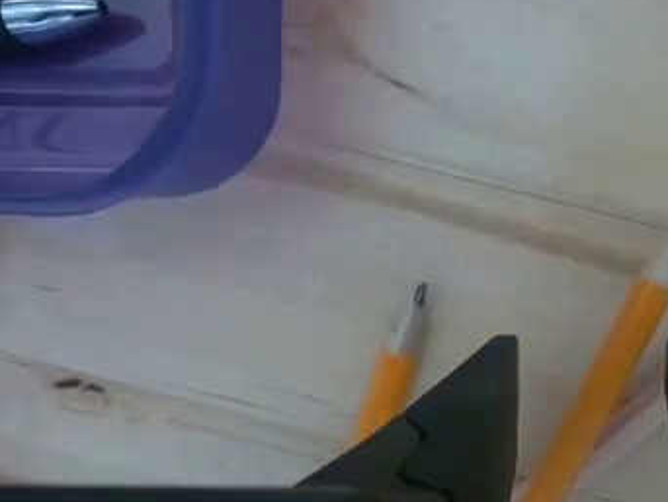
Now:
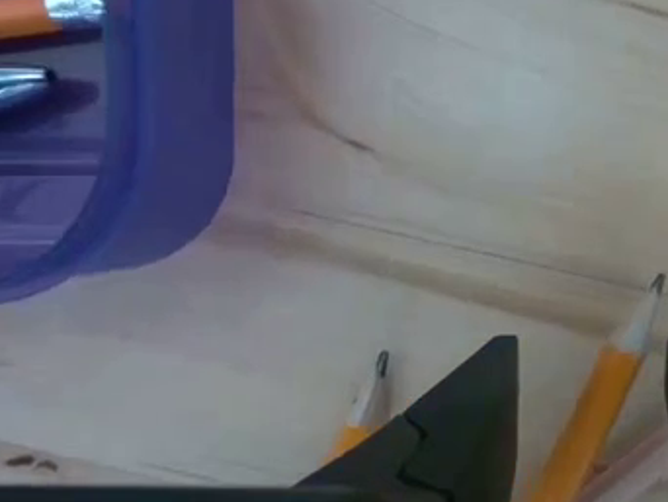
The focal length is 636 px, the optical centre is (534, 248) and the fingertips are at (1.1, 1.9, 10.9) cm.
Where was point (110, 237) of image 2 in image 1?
[166, 167]
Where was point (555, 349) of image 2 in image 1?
[587, 284]
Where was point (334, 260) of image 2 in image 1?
[372, 196]
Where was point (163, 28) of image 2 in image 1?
out of view
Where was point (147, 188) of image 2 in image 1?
[207, 115]
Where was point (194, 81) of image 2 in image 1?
[248, 14]
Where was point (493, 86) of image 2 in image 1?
[532, 30]
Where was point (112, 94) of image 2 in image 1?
[184, 29]
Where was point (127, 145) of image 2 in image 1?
[196, 80]
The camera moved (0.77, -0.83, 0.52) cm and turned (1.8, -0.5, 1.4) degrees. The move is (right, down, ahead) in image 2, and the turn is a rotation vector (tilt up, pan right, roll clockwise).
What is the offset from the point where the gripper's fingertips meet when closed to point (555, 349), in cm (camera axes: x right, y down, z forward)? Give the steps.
Same point in image 1: (587, 284)
Lens distortion: small
Without the rotation = (587, 284) rotated by (-1.8, 0.5, -1.4) degrees = (594, 303)
Disparity in y = 303 − 349 = -46 px
Pixels from centre = 303 − 248 = 55 px
Depth = (focal length × move down − pixels from centre × move ahead) / disparity = (636 × (-0.83) − 55 × 0.52) / (-46) = (-527.88 − 28.6) / (-46) = -556.48 / (-46) = 12.1 cm
Right of the camera = (x − centre x) × depth / focal length = (555 − 534) × 12.1 / 636 = 0.4 cm
Down from the camera = (y − centre y) × depth / focal length = (349 − 248) × 12.1 / 636 = 1.9 cm
Offset = (right, down, depth) − fingertips = (0.4, 1.9, 12.1) − (1.1, 1.9, 10.9) = (-0.7, 0.0, 1.2) cm
Between the fingers? maybe
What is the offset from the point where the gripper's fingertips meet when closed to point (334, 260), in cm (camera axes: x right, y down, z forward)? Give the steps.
Same point in image 1: (372, 196)
Lens distortion: small
Without the rotation = (372, 196) rotated by (-1.8, 0.5, -1.4) degrees = (377, 220)
Disparity in x = 377 − 334 = 43 px
Pixels from centre = 377 − 534 = -157 px
Depth = (focal length × move right − pixels from centre × move ahead) / disparity = (636 × 0.77 − (-157) × 0.52) / 43 = (489.72 − (-81.64)) / 43 = 571.36 / 43 = 13.3 cm
Right of the camera = (x − centre x) × depth / focal length = (334 − 534) × 13.3 / 636 = -4.2 cm
Down from the camera = (y − centre y) × depth / focal length = (260 − 248) × 13.3 / 636 = 0.3 cm
Offset = (right, down, depth) − fingertips = (-4.2, 0.3, 13.3) − (1.1, 1.9, 10.9) = (-5.3, -1.6, 2.4) cm
Between the fingers? no
